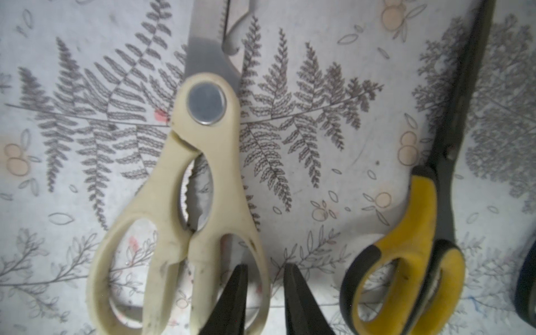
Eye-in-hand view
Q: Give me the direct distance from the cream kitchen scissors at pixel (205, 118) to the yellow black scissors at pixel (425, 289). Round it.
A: ~5 inches
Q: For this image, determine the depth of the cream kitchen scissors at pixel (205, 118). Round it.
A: ~3 inches
